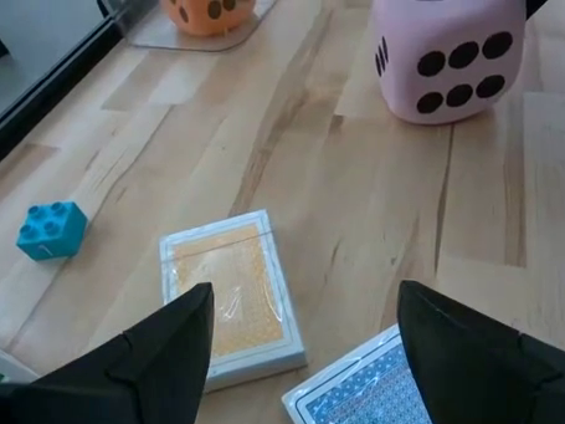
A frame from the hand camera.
how far left-right is the peach card @ (232, 299) relative to the hand

Taken left-right from the claw, the peach card @ (232, 299) is located 3 cm left.

Q: lateral offset of the blue card @ (368, 398) from the end effector's fingertips.

Taken left-right from the claw, the blue card @ (368, 398) is located 3 cm right.

how far up or down should you move the gripper, in its own frame, to line up on the blue card @ (368, 398)?

For the arm to point straight at the blue card @ (368, 398), its up/down shift in the gripper's own frame is 7 cm down.

